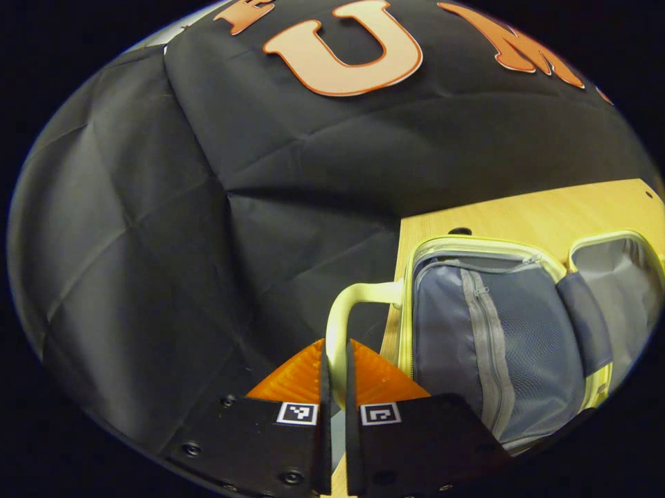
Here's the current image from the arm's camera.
From the lens, the point at (422,129) is about 16.3 in away.
Measured from the camera, the point at (261,230) is 23.9 in away.
The camera is separated from the point at (361,250) by 25.6 in.
The camera's distance to the point at (310,199) comes out to 24.1 in.
